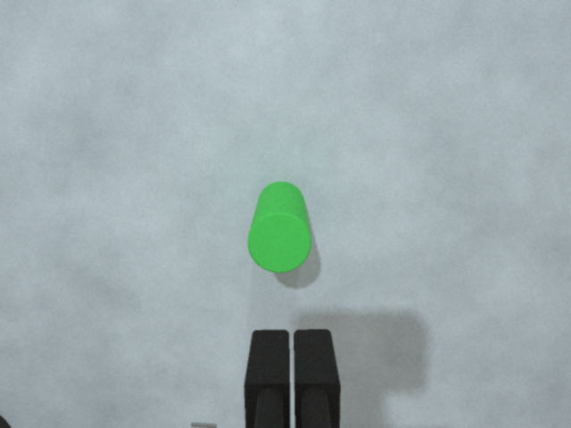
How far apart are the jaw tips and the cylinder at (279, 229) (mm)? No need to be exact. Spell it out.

Ninety-nine millimetres

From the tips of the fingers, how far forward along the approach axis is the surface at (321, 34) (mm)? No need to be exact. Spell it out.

One hundred seventy-seven millimetres

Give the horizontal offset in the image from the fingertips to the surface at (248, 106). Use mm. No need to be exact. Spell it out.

Left by twenty-five millimetres

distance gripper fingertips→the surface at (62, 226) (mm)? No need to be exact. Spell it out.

Two hundred twenty-nine millimetres

